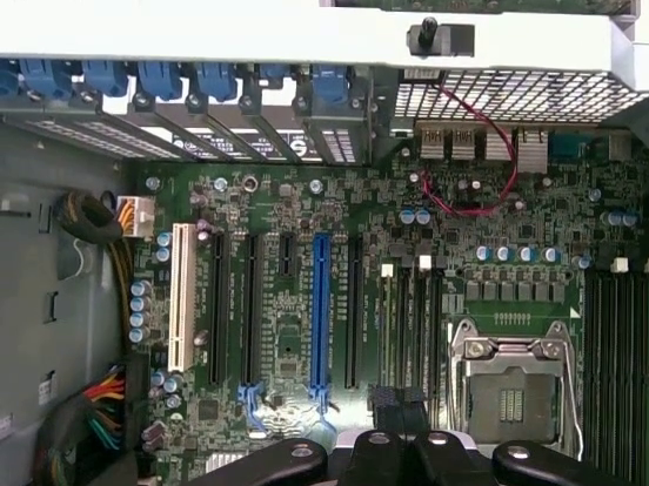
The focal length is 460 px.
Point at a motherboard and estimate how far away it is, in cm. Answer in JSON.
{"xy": [309, 290], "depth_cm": 28.4}
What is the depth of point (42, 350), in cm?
22.1
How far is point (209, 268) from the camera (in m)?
0.28
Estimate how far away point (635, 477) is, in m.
0.28
